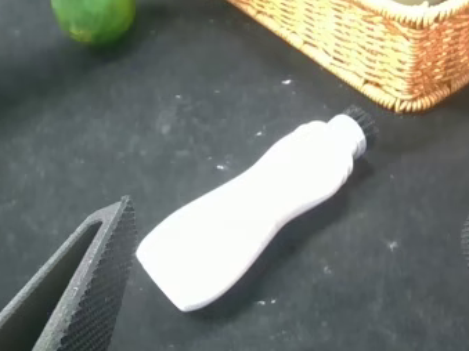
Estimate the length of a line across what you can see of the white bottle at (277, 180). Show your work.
Physical span ≈ 14.7 cm
Edge pixels: (159, 287), (357, 109)
Span in the image = √((357 − 159)² + (287 − 109)²) = 266 px
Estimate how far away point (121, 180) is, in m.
0.292
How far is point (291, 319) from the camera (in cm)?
22.1
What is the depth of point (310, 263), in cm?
23.8
